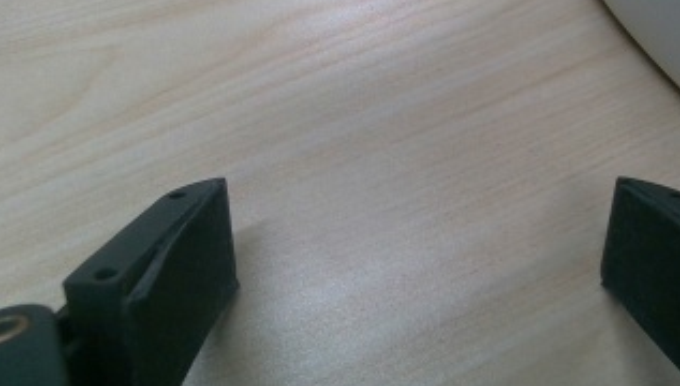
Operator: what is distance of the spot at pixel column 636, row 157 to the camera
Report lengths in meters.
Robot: ~0.117 meters
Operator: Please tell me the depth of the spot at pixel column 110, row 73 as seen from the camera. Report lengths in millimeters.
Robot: ~136 millimeters
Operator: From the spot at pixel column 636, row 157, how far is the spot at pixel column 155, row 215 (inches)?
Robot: ~4.5 inches
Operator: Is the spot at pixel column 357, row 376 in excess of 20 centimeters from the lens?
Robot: No
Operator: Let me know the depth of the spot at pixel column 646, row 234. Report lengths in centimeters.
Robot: ~7.7 centimeters
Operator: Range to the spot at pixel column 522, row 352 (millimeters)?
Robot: ~99 millimeters
